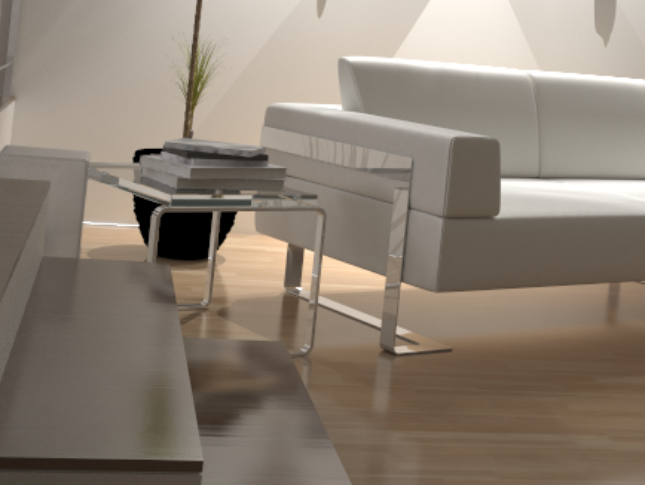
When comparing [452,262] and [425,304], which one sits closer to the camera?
[452,262]

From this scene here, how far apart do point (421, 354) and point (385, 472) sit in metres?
0.93

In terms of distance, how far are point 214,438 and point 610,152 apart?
8.41 feet

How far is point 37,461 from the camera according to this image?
5.11 ft

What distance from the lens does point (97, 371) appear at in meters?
1.92

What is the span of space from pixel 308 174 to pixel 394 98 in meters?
0.37

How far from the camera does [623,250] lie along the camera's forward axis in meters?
3.61

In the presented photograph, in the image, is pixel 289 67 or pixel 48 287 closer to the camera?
pixel 48 287

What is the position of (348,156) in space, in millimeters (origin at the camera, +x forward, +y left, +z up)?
(3558, -70, 231)

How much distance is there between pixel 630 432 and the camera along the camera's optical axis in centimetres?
290

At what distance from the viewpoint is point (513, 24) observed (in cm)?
511

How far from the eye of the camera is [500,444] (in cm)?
275

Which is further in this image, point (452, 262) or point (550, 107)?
point (550, 107)

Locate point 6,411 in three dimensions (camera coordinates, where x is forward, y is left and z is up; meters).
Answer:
(1.71, 0.39, -0.20)

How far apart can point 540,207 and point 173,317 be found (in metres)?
1.49

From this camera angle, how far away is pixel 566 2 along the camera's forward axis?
16.8ft

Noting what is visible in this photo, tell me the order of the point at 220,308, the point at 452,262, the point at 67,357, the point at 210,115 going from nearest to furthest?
the point at 67,357, the point at 452,262, the point at 220,308, the point at 210,115

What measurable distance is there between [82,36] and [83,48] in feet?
0.15

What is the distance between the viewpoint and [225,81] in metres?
4.99

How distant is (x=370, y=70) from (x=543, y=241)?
0.79 metres

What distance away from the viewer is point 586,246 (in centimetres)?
352

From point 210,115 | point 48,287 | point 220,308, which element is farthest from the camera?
point 210,115

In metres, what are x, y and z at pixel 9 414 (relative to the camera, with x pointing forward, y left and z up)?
(1.70, 0.38, -0.20)
